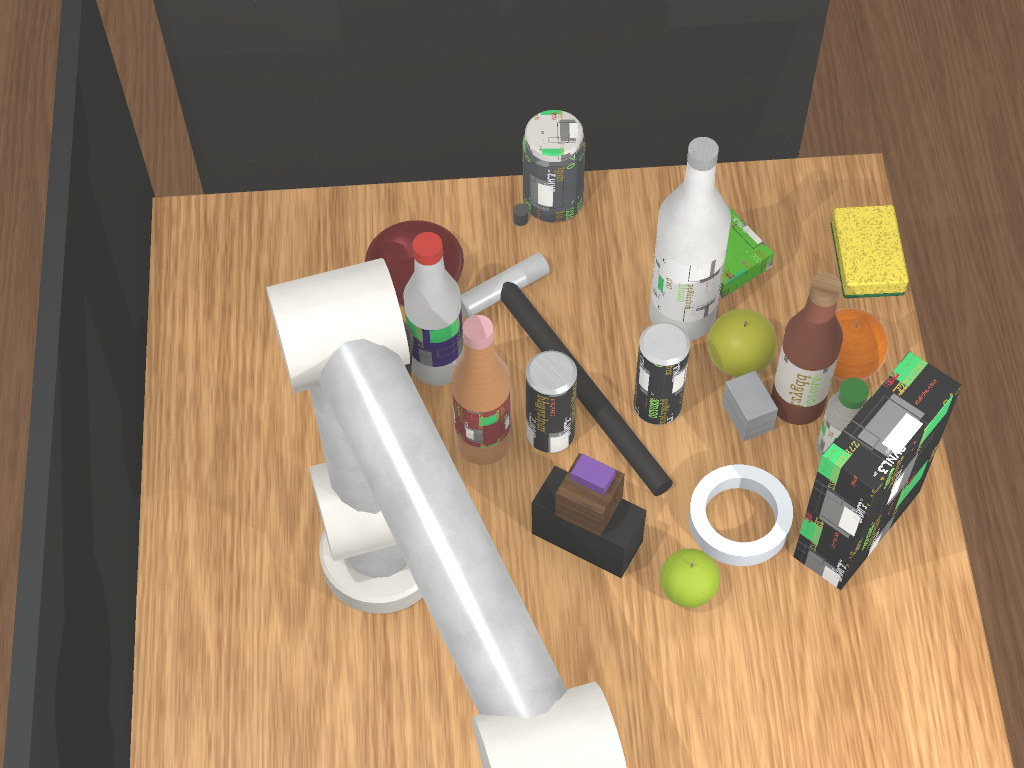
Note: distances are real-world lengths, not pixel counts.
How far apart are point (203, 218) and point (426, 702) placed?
2.170 ft

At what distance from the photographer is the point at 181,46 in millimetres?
2475

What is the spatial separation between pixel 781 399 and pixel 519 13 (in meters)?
0.762

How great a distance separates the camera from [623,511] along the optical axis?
1.870 meters

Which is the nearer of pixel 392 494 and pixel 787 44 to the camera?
pixel 392 494

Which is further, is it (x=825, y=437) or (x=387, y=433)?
(x=825, y=437)

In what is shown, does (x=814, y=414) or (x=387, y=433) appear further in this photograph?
(x=814, y=414)

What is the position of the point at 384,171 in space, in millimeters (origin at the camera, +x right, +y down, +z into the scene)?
(-191, -318, 2742)

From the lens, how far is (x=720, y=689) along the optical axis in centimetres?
184.9

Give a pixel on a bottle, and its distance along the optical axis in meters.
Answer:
[809,354], 1.882 meters

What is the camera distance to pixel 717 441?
1994 mm

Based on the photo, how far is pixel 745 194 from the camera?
7.095ft

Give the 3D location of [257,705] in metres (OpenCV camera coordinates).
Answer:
(-0.257, 0.324, 1.846)

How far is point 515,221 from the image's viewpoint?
2.139m

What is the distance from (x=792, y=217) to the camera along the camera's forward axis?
2.145 meters

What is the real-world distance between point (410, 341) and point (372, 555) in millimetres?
242

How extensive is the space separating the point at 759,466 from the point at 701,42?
79.5 cm

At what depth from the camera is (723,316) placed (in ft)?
6.584
